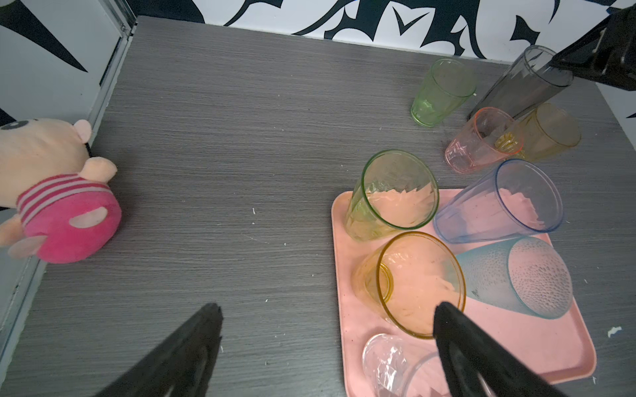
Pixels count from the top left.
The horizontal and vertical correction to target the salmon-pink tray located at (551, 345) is 34 centimetres right and 25 centimetres down.
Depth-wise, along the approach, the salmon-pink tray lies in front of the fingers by 13 centimetres.
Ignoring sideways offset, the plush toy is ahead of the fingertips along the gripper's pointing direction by 14 centimetres.
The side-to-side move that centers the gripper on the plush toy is 27 centimetres left.
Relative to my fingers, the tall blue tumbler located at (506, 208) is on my right.
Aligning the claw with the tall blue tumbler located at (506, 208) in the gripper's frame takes 20 centimetres right and 4 centimetres down.
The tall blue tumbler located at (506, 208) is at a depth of 24 centimetres.
